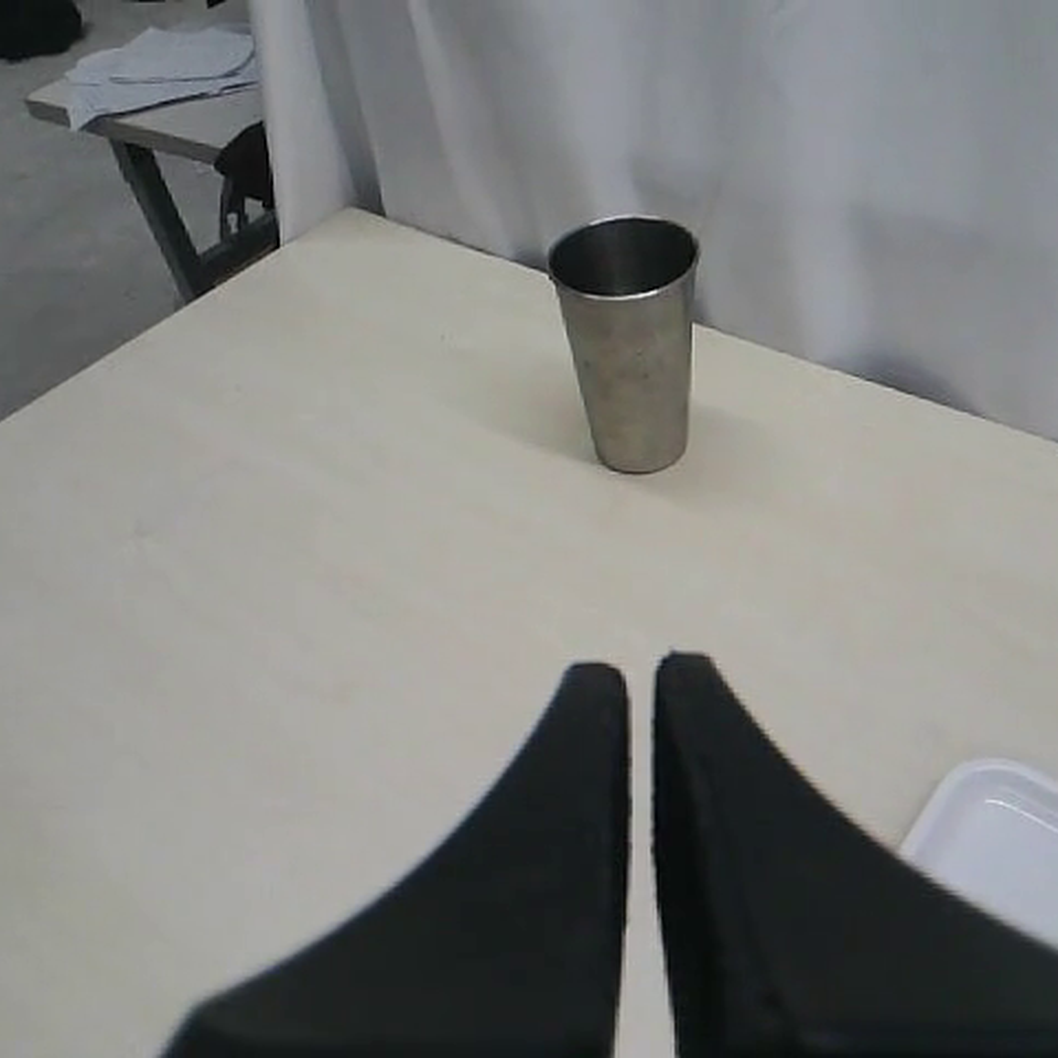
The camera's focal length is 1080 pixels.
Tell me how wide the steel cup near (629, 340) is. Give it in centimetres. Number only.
7.4
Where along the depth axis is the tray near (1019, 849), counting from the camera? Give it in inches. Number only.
19.8
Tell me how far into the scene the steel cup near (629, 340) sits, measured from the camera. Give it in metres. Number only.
0.636
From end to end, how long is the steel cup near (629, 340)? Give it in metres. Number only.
0.162
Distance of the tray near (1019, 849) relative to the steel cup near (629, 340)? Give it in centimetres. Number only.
33.4
